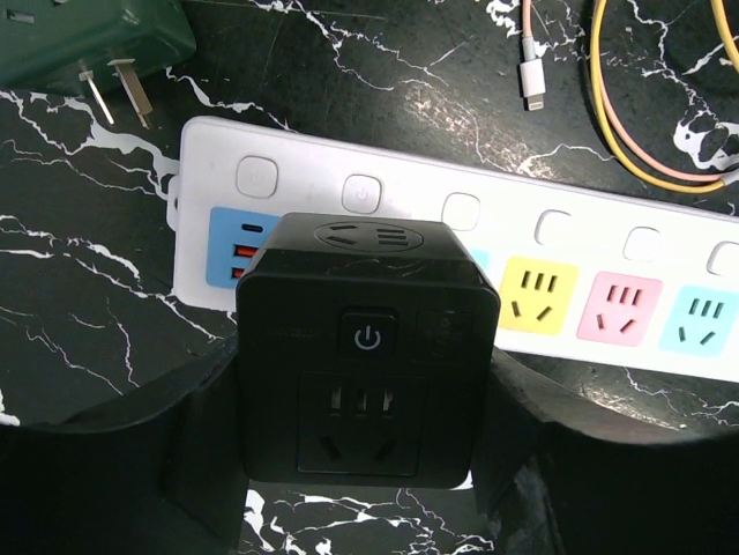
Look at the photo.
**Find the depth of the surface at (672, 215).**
I'd estimate 194 mm.

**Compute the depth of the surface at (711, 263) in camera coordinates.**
Close to 201 mm.

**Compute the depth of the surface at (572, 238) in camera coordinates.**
I'd say 194 mm.

